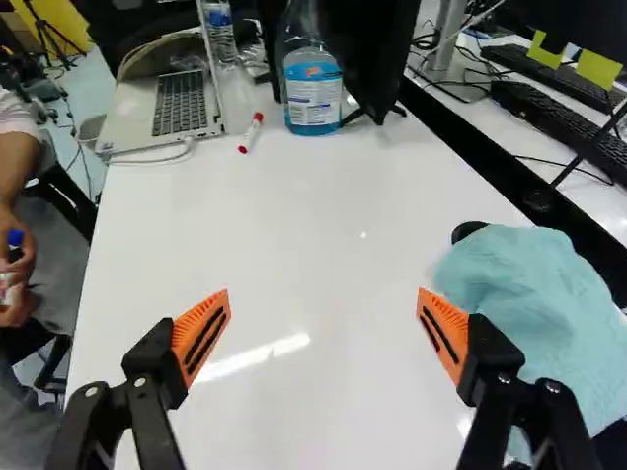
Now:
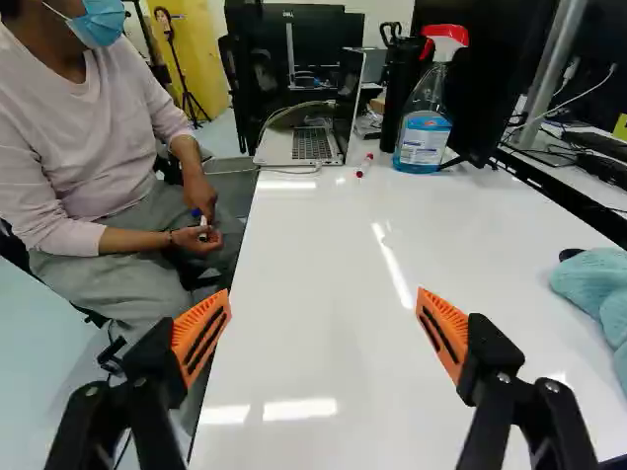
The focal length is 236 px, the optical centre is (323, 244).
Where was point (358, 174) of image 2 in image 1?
[241, 149]
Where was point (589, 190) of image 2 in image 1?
[498, 132]
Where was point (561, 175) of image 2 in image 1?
[472, 115]
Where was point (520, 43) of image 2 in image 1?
out of view
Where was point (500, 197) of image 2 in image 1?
[403, 159]
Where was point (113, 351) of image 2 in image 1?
[49, 371]
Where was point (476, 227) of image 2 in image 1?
[371, 211]
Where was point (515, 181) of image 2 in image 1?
[423, 132]
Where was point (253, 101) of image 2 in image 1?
[113, 30]
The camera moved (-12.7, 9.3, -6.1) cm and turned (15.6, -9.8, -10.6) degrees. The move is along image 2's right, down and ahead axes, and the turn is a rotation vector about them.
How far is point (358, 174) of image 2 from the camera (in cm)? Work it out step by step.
Same point in image 1: (241, 149)
Lens distortion: small
With the camera's turn undone = (241, 149) rotated by (-15.6, 9.8, 10.6) degrees = (299, 211)
Parallax in x = 299 − 358 = -59 px
Pixels from centre = 299 − 323 = -24 px
Depth = (focal length × move right − pixels from centre × move ahead) ÷ parallax = (236 × (-12.7) − (-24) × (-6.1)) ÷ (-59) = (-2997.2 − 146.4) ÷ (-59) = -3143.6 ÷ (-59) = 53.3 cm
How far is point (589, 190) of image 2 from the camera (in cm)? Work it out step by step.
Same point in image 1: (498, 132)
Lens distortion: too large to triangulate
Depth ≈ 49.6 cm
